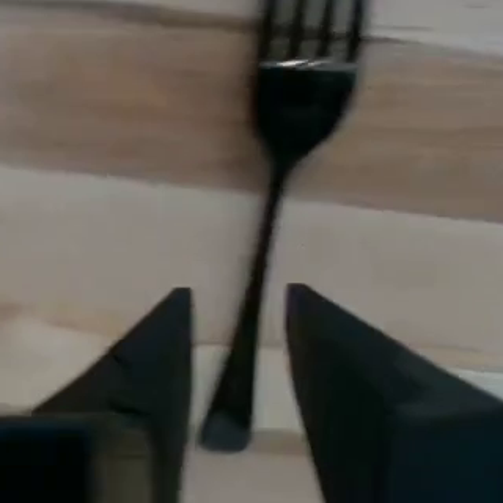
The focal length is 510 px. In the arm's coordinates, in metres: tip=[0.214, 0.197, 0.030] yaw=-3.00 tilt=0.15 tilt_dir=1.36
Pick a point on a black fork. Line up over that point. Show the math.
Black fork: at (285, 143)
Spot straight below the gripper: (237, 218)
Offset right in the image ≈ 0.011 m
Offset up in the image ≈ 0.023 m
Image right, in the arm's axes = (cos(yaw), sin(yaw)) = (cos(-3.00), sin(-3.00)) = (-0.990, -0.141)
Image up, in the arm's axes = (-sin(yaw), cos(yaw)) = (0.141, -0.990)
Move = offset right · image right + offset up · image up = 0.011 · (-0.990, -0.141) + 0.023 · (0.141, -0.990) = (-0.008, -0.024) m
New position = tip + move = (0.214, 0.197) + (-0.008, -0.024) = (0.206, 0.173) m
Distance to move = √((-0.008)² + (-0.024)²) = 0.025 m
Lined up before moving (within 0.02 m)? 0.025 ≥ 0.02, so no
